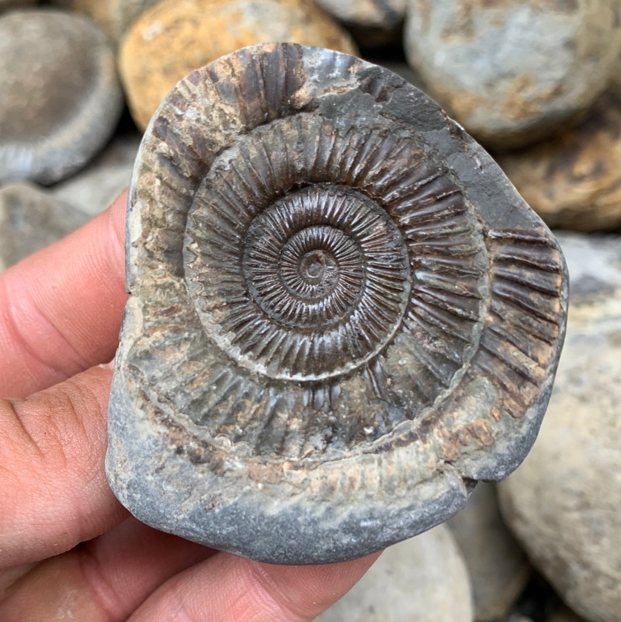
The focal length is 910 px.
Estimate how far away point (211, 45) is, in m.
0.209
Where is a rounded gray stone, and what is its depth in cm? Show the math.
Pixel: (341, 316)
Edges: (311, 562), (330, 51)
Size in the image = sqrt((330 - 311)**2 + (562 - 51)**2) = 511 px
Actual size ~ 7.9 cm
Distance from the camera = focal length * actual size / size in the image = 910 * 7.9 / 511 = 14.1 cm
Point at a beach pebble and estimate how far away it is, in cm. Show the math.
Pixel: (101, 176)
Edges: (71, 205), (140, 137)
Size in the image = sqrt((140 - 71)**2 + (205 - 137)**2) = 97 px
Actual size ~ 2.6 cm
Distance from the camera = focal length * actual size / size in the image = 910 * 2.6 / 97 = 24.4 cm
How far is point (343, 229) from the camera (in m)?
0.141
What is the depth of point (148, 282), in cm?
13.9
